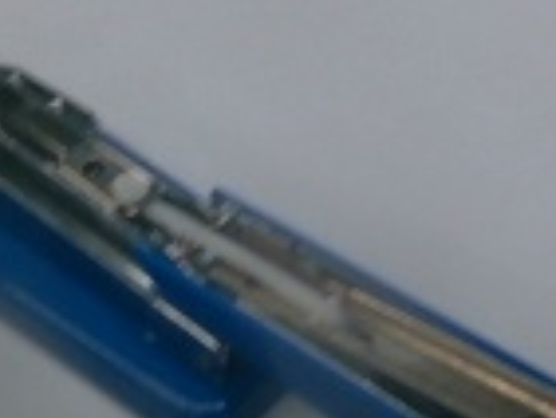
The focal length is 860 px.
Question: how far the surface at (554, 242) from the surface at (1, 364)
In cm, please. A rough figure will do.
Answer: I get 14 centimetres.

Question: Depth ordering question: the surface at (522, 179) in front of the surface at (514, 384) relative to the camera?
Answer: No.

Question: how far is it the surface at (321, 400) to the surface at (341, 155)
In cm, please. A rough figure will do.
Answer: Close to 10 centimetres.

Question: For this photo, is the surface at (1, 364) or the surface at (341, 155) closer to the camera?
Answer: Pretty sure it's the surface at (1, 364).

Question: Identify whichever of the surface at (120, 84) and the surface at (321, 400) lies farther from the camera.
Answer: It's the surface at (120, 84).

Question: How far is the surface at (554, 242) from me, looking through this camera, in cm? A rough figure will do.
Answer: Roughly 22 centimetres.

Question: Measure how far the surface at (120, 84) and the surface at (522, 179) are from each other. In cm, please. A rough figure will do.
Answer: I get 12 centimetres.

